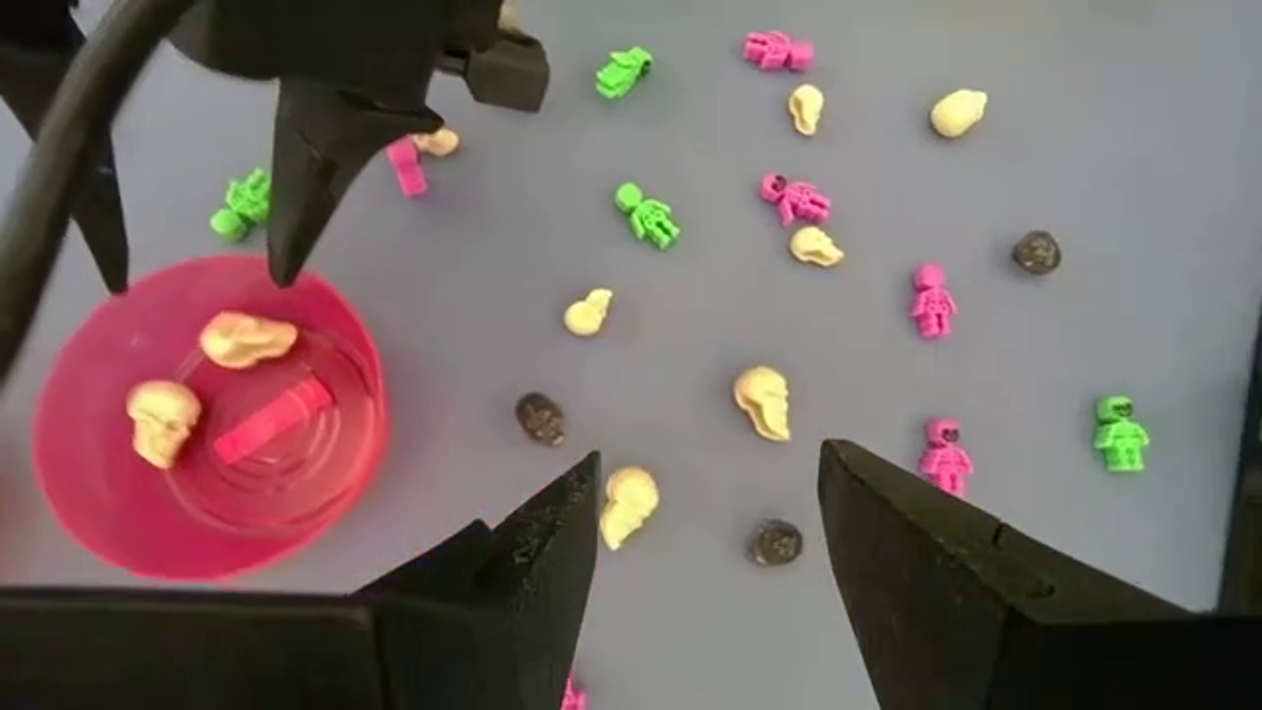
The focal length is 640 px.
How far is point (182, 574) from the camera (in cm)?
22.0
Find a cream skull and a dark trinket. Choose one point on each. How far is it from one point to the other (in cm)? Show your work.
Cream skull: pixel (164, 407), depth ≈ 25.0 cm
Dark trinket: pixel (541, 417), depth ≈ 26.9 cm
Offset across the image ≈ 14.6 cm
Depth offset = 26.9 − 25.0 = 1.9 cm
Total distance = √(offset across the image² + depth offset²) = √(14.6² + 1.9²) = 14.7 cm
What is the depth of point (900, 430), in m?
0.29
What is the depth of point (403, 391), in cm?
27.8
